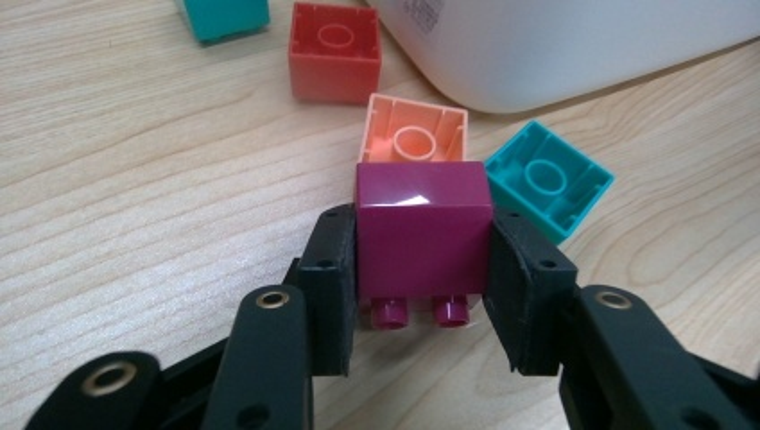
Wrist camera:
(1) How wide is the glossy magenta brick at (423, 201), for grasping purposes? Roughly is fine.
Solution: I'd say 28 mm.
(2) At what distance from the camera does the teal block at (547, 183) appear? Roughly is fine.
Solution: Roughly 123 mm.
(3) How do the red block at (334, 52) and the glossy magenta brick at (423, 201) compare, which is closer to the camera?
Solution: The glossy magenta brick is in front.
